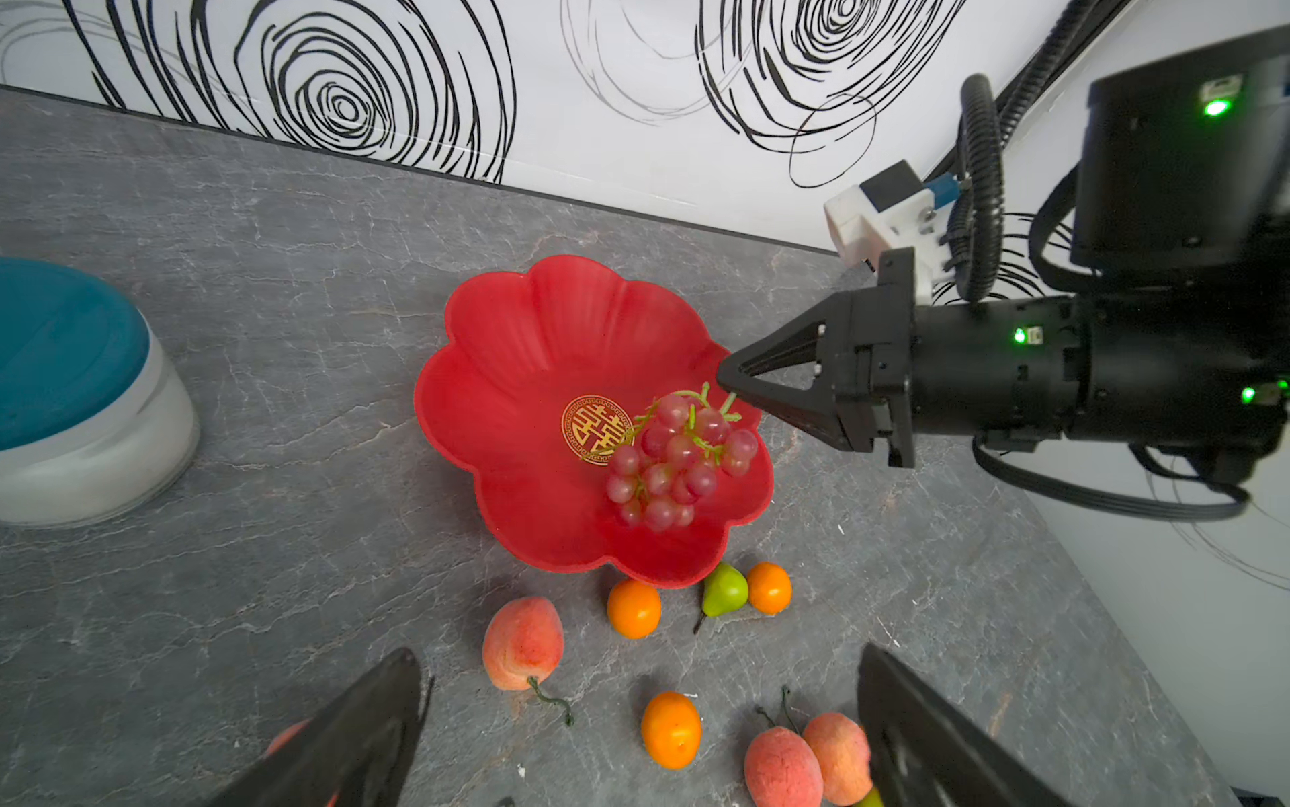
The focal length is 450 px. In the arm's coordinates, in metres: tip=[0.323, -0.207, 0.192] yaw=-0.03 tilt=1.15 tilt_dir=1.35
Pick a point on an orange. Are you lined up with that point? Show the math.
Orange: pixel (669, 724)
Going straight down, the gripper lands at: (493, 735)
Offset right in the picture ≈ 0.086 m
Offset up in the picture ≈ 0.004 m
Picture right, in the arm's axes = (cos(yaw), sin(yaw)) = (cos(-0.03), sin(-0.03)) = (1.000, -0.030)
Picture up, in the arm's axes = (-sin(yaw), cos(yaw)) = (0.030, 1.000)
Move = offset right × picture right + offset up × picture up = 0.086 × (1.000, -0.030) + 0.004 × (0.030, 1.000) = (0.086, 0.001) m
Target = tip + move = (0.323, -0.207) + (0.086, 0.001) = (0.409, -0.206) m
Distance to move = √(0.086² + 0.001²) = 0.086 m
Lined up (within 0.02 m)? 0.086 ≥ 0.02, so no
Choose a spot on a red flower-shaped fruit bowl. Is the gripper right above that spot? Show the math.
Red flower-shaped fruit bowl: pixel (571, 343)
Going straight down, the gripper lands at: (493, 735)
Offset right in the picture ≈ 0.015 m
Offset up in the picture ≈ 0.257 m
Picture right, in the arm's axes = (cos(yaw), sin(yaw)) = (cos(-0.03), sin(-0.03)) = (1.000, -0.030)
Picture up, in the arm's axes = (-sin(yaw), cos(yaw)) = (0.030, 1.000)
Move = offset right × picture right + offset up × picture up = 0.015 × (1.000, -0.030) + 0.257 × (0.030, 1.000) = (0.023, 0.257) m
Target = tip + move = (0.323, -0.207) + (0.023, 0.257) = (0.346, 0.050) m
Distance to move = √(0.023² + 0.257²) = 0.258 m
Lined up (within 0.02 m)? 0.258 ≥ 0.02, so no
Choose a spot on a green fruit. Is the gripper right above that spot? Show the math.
Green fruit: pixel (723, 586)
Going straight down, the gripper lands at: (493, 735)
Offset right in the picture ≈ 0.129 m
Offset up in the picture ≈ 0.076 m
Picture right, in the arm's axes = (cos(yaw), sin(yaw)) = (cos(-0.03), sin(-0.03)) = (1.000, -0.030)
Picture up, in the arm's axes = (-sin(yaw), cos(yaw)) = (0.030, 1.000)
Move = offset right × picture right + offset up × picture up = 0.129 × (1.000, -0.030) + 0.076 × (0.030, 1.000) = (0.131, 0.072) m
Target = tip + move = (0.323, -0.207) + (0.131, 0.072) = (0.454, -0.135) m
Distance to move = √(0.131² + 0.072²) = 0.149 m
Lined up (within 0.02 m)? 0.149 ≥ 0.02, so no
